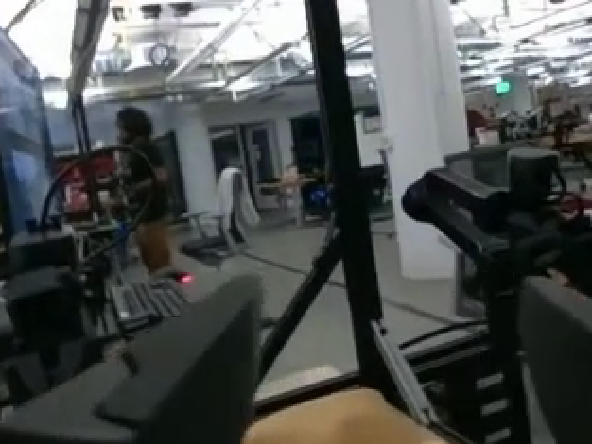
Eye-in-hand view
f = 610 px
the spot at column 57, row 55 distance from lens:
4.03 m
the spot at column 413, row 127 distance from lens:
3.66 m
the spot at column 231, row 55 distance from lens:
4.61 m
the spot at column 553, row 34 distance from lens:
4.39 m
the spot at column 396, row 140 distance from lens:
3.73 m
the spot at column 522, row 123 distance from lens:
4.55 m
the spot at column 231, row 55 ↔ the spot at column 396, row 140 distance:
1.60 m
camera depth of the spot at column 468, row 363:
0.89 m
